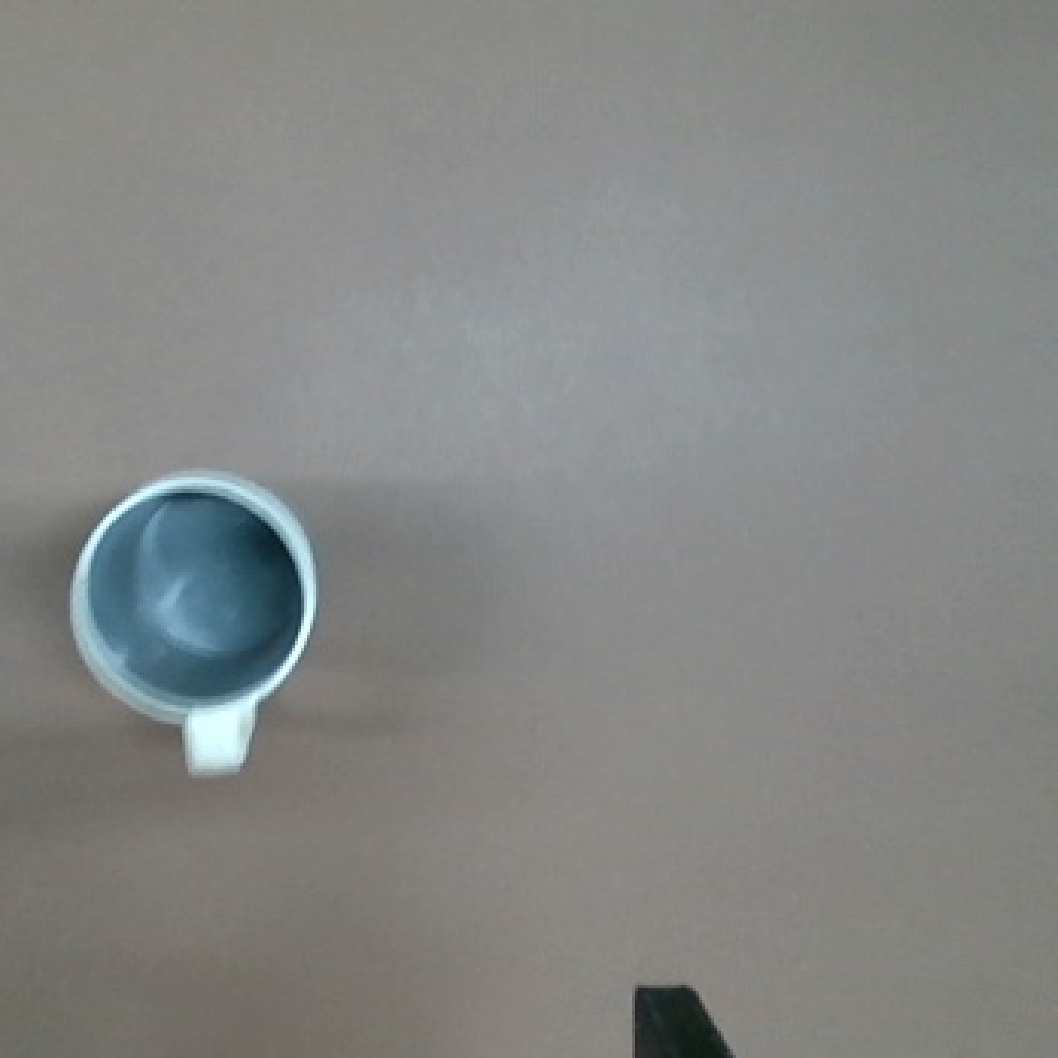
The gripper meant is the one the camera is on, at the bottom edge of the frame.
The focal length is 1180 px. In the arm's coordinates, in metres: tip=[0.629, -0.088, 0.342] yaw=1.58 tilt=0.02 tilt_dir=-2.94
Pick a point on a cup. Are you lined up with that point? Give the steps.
Cup: at (196, 588)
Going straight down, the gripper lands at: (337, 645)
Offset right in the image ≈ -0.058 m
Offset up in the image ≈ 0.028 m
Image right, in the arm's axes = (cos(yaw), sin(yaw)) = (cos(1.58), sin(1.58)) = (-0.009, 1.000)
Image up, in the arm's axes = (-sin(yaw), cos(yaw)) = (-1.000, -0.009)
Move = offset right × image right + offset up × image up = -0.058 × (-0.009, 1.000) + 0.028 × (-1.000, -0.009) = (-0.027, -0.058) m
New position = tip + move = (0.629, -0.088) + (-0.027, -0.058) = (0.602, -0.146) m
Length of the move = √((-0.027)² + (-0.058)²) = 0.064 m
Lined up (within 0.02 m)? 0.064 ≥ 0.02, so no
